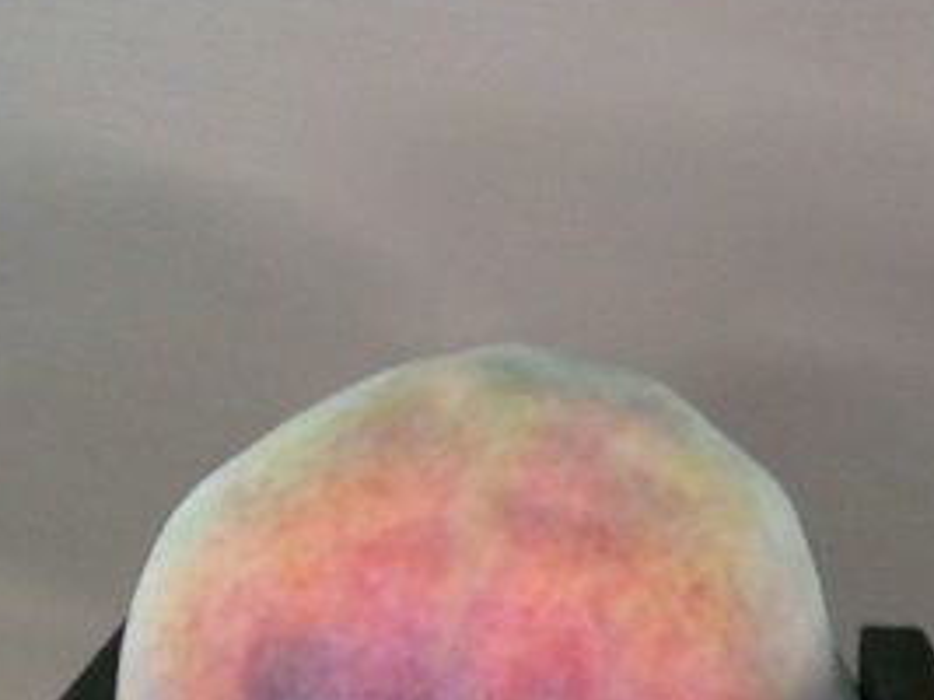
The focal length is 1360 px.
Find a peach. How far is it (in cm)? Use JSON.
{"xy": [501, 593], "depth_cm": 11.3}
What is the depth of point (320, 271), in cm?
23.9
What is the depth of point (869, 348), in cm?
24.0
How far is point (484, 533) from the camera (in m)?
0.117
